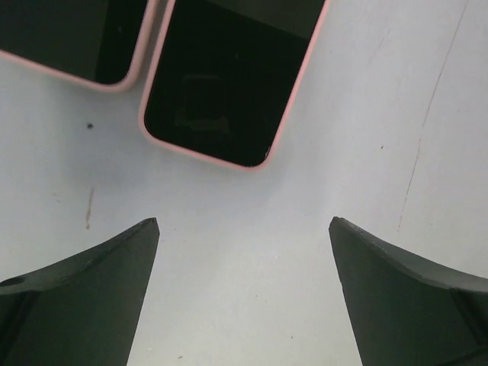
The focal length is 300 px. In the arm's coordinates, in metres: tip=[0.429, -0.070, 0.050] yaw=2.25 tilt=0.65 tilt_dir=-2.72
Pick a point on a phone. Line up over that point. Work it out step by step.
Phone: pixel (229, 61)
Spot straight below the gripper: (232, 200)
Error right in the picture ~ -0.001 m
Error up in the picture ~ 0.078 m
Picture right, in the arm's axes = (cos(yaw), sin(yaw)) = (cos(2.25), sin(2.25)) = (-0.628, 0.778)
Picture up, in the arm's axes = (-sin(yaw), cos(yaw)) = (-0.778, -0.628)
Move = error right * picture right + error up * picture up = -0.001 * (-0.628, 0.778) + 0.078 * (-0.778, -0.628) = (-0.060, -0.050) m
Target = tip + move = (0.429, -0.070) + (-0.060, -0.050) = (0.369, -0.120) m
Distance to move = sqrt((-0.060)**2 + (-0.050)**2) = 0.078 m
Lined up to begin with (within 0.02 m)? 0.078 >= 0.02, so no
